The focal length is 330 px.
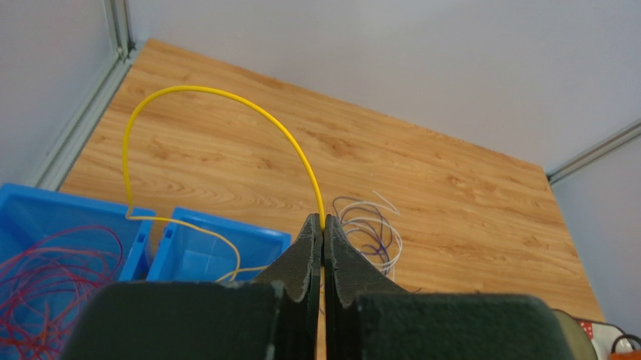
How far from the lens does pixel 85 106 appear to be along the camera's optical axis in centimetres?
58.8

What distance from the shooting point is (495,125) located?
843mm

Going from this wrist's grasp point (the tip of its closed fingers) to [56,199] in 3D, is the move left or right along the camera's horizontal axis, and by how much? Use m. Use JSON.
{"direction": "left", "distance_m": 0.294}

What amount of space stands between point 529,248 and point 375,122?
474 mm

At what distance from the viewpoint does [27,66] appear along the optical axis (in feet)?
1.416

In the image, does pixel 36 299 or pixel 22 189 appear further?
pixel 36 299

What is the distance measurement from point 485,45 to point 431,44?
0.109m

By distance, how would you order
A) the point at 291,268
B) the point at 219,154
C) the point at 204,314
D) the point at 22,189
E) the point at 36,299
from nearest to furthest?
the point at 204,314, the point at 291,268, the point at 22,189, the point at 36,299, the point at 219,154

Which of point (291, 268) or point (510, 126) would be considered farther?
point (510, 126)

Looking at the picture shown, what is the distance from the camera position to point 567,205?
3.100 feet

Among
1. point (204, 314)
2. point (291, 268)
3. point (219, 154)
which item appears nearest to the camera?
point (204, 314)

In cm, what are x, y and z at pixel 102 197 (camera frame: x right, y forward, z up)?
(-33.2, 48.0, -2.1)

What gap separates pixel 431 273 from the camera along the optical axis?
24.69 inches

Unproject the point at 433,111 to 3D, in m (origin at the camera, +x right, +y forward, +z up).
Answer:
(0.272, 0.811, 0.179)

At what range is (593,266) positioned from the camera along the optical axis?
0.843 metres

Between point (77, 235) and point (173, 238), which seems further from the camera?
point (77, 235)

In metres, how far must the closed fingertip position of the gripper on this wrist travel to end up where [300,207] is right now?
0.451

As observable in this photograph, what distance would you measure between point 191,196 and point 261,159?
0.488ft

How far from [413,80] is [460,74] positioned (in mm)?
102

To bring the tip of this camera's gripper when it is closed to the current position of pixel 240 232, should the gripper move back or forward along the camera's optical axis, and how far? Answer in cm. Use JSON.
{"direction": "forward", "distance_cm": 26.6}

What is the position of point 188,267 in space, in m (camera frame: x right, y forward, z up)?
(-0.199, 0.470, -0.123)

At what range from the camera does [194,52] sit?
69.6 centimetres

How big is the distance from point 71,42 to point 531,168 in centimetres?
111.7

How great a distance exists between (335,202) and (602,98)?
26.93 inches

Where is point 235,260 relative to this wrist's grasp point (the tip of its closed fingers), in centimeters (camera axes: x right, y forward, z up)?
(-13.5, 34.2, -9.8)

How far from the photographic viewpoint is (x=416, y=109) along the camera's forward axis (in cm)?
80.7

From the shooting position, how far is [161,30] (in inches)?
25.91
